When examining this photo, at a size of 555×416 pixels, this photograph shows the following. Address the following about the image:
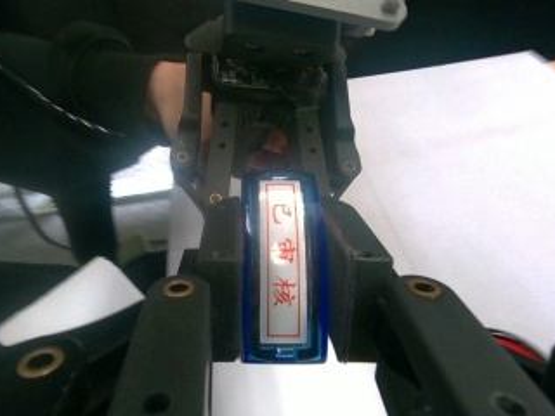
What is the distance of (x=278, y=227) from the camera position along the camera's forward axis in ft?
0.30

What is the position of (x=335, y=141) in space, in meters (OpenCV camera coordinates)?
(0.024, -0.028, 0.163)

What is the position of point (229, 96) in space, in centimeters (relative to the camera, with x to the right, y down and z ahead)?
(-2.1, -4.9, 16.2)

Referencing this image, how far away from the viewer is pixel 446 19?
0.87 m

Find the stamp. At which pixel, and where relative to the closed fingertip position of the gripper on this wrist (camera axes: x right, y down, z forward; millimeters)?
(285, 267), offset (3, 8, -24)

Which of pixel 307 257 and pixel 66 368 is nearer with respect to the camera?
pixel 66 368

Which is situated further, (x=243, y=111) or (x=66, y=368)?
(x=243, y=111)

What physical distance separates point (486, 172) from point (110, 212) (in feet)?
1.42

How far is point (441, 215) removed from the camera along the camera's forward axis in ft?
1.15

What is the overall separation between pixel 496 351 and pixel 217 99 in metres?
0.14

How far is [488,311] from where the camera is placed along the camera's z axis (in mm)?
286

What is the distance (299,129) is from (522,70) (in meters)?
0.48

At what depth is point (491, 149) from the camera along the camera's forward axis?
16.04 inches

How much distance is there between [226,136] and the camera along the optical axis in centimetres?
15.4

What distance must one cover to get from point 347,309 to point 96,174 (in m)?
0.28

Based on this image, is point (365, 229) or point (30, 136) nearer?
point (365, 229)

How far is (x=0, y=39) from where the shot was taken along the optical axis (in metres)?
0.26

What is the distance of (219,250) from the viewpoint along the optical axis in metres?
0.08
